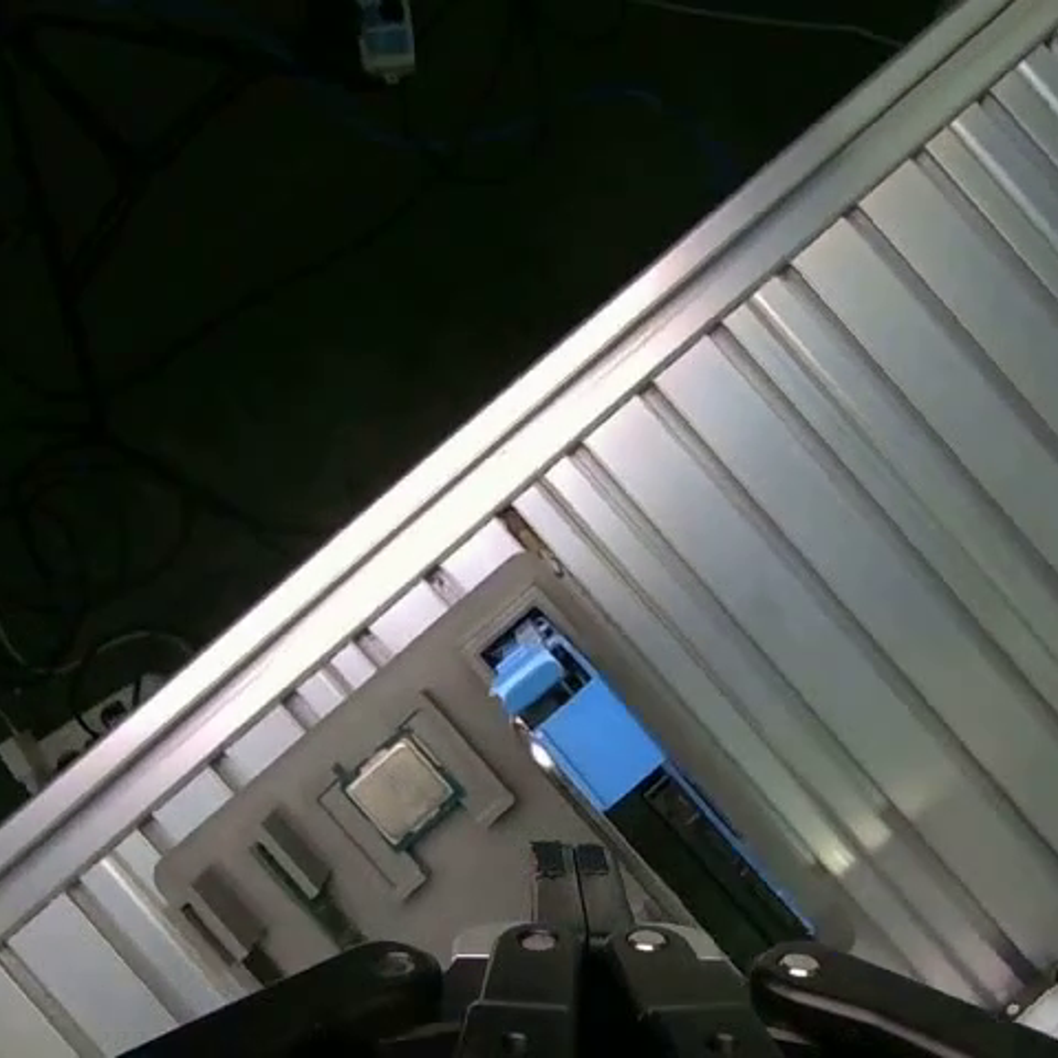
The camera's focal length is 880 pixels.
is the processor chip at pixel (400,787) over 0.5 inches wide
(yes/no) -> yes
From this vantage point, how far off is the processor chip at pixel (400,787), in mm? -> 346 millimetres
